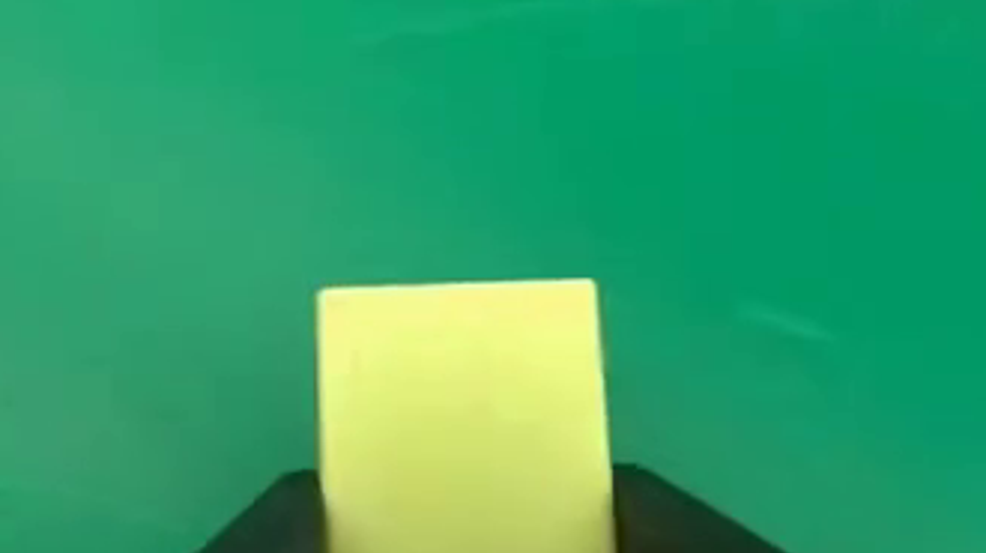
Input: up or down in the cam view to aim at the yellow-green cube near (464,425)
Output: up
